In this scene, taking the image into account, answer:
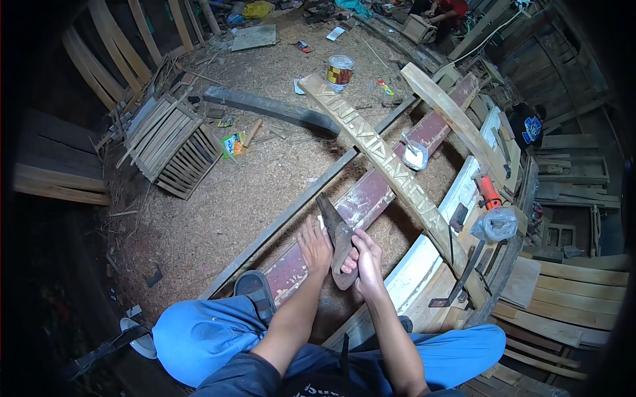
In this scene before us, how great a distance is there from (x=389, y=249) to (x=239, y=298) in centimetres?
84.3

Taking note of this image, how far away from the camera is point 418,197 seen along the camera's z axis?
2.093 ft

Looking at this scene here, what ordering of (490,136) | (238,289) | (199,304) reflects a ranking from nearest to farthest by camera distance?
(199,304), (238,289), (490,136)

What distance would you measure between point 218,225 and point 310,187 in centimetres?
77.4

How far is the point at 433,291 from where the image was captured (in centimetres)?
64.4

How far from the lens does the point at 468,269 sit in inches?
23.71

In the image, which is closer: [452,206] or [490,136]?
[452,206]

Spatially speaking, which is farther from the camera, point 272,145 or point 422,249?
point 272,145

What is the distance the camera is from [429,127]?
728 mm

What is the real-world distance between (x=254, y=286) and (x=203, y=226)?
811mm

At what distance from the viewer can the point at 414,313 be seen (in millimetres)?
626

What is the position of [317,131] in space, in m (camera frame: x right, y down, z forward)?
(-0.055, -0.469, 1.256)

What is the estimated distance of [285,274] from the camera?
57.3 centimetres

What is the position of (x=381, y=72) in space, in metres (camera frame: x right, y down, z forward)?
(0.498, -1.166, 1.490)

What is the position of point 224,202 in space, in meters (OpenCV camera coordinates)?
(-0.615, -0.012, 1.142)

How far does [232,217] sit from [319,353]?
959mm

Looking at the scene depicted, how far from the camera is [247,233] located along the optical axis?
3.666 ft

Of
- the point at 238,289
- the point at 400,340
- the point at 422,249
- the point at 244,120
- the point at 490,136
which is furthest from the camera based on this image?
the point at 244,120

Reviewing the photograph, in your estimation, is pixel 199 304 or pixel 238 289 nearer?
pixel 199 304

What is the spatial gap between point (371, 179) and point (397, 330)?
1.526 feet

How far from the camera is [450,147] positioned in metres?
1.268

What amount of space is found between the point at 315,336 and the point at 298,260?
65.7 centimetres

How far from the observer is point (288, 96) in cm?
132.6
